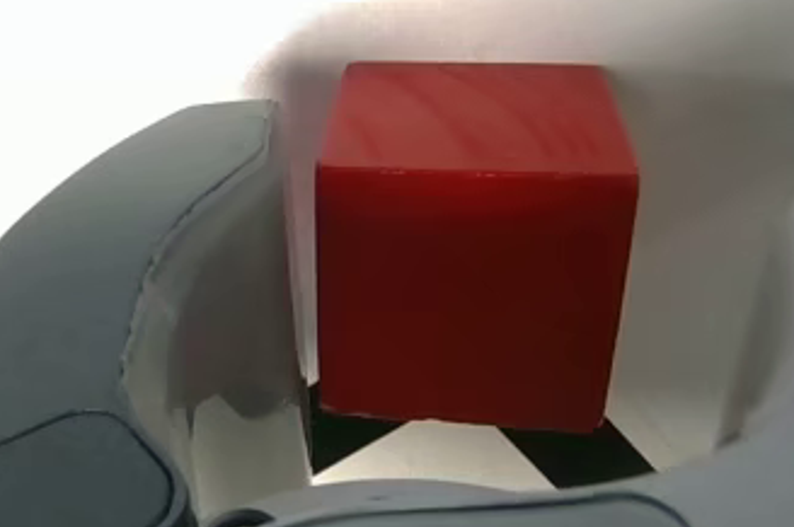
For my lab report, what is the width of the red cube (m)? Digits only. 0.037
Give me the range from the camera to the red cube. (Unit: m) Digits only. 0.111
